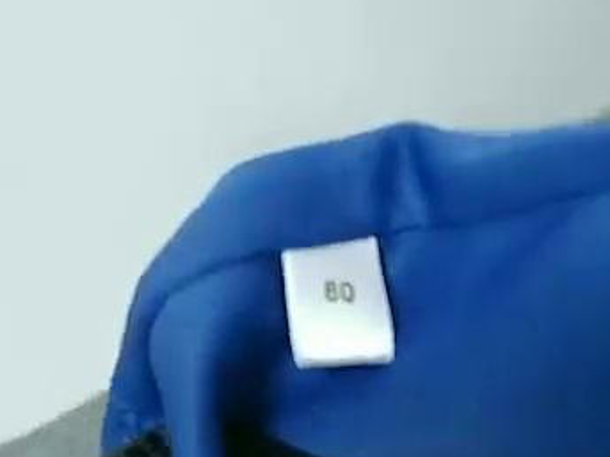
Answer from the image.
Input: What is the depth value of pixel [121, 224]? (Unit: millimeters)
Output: 481 millimeters
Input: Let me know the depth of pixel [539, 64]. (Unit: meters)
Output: 0.548 meters
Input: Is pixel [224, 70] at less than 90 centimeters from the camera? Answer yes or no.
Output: yes
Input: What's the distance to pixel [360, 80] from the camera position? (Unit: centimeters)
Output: 50.2 centimeters
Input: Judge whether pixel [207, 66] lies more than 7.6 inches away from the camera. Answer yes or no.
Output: yes
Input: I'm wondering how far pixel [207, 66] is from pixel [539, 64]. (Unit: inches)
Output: 8.9 inches
